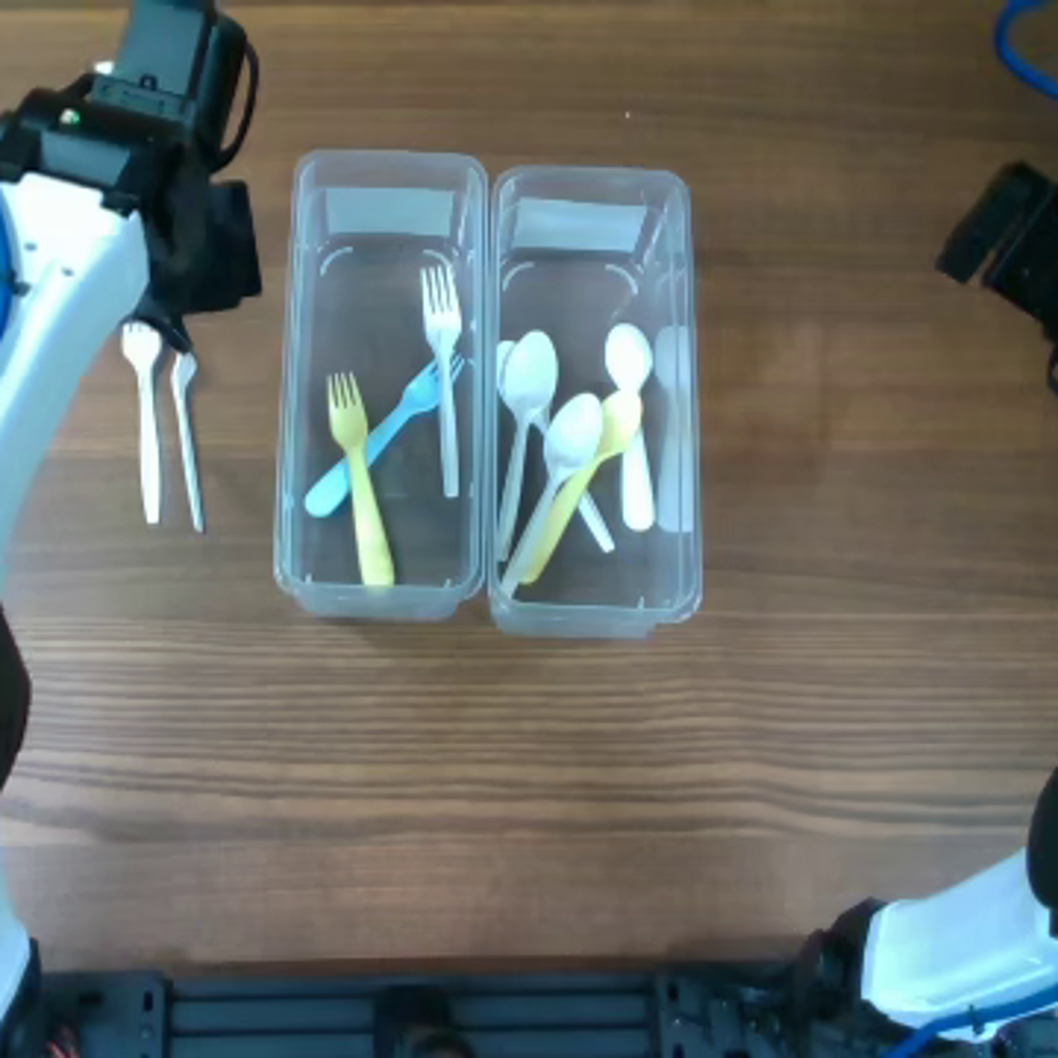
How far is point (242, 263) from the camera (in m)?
0.75
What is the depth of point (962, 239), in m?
0.74
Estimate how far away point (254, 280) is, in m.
0.75
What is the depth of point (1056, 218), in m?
0.71
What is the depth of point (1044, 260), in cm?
71.7
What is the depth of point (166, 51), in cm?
62.2
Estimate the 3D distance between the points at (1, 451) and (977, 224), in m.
0.55
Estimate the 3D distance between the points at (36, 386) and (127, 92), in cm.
18.4
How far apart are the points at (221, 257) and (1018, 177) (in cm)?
43.7
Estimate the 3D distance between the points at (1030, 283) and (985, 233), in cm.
3.8
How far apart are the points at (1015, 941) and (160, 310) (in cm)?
52.0
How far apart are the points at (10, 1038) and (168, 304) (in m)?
0.40
